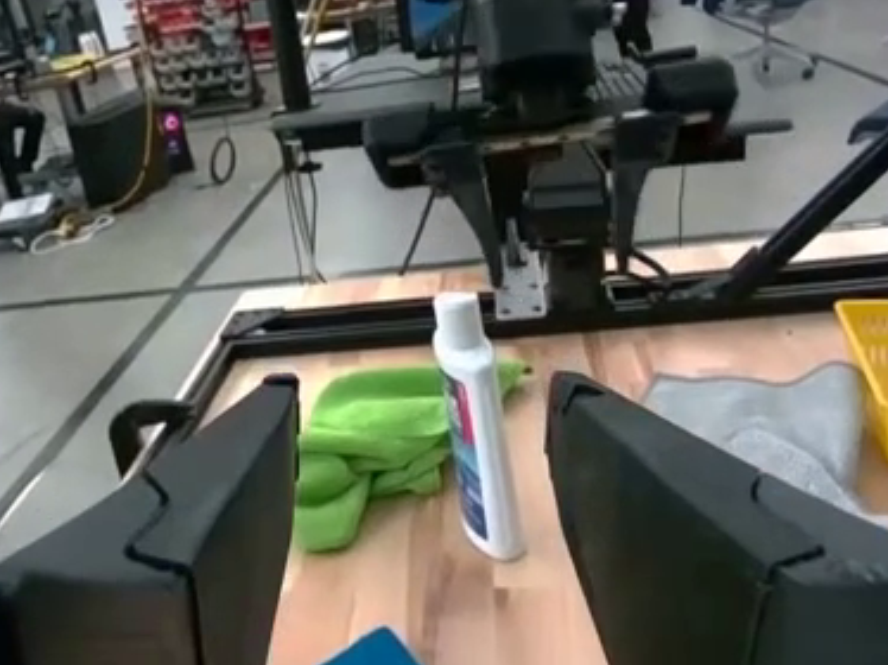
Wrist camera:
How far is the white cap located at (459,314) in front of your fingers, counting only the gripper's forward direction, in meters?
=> 0.324 m
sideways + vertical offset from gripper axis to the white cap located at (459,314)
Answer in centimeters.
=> Right 5.0 cm, down 12.5 cm
